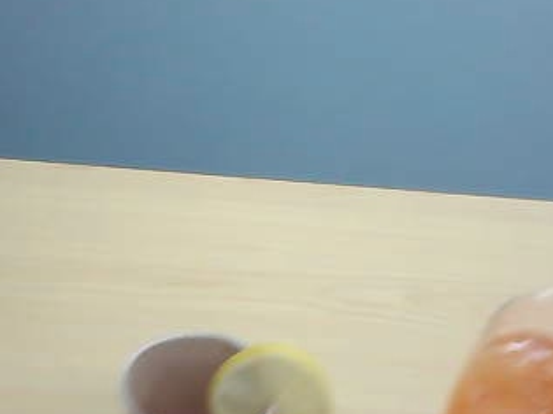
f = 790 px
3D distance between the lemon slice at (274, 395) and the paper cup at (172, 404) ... 6.6 cm
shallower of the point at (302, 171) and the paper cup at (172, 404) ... the paper cup at (172, 404)
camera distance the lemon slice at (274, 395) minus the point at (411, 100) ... -37.8 cm
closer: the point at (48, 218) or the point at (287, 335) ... the point at (287, 335)
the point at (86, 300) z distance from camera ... 58.1 cm
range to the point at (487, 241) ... 71.9 cm
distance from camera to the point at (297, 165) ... 77.9 cm
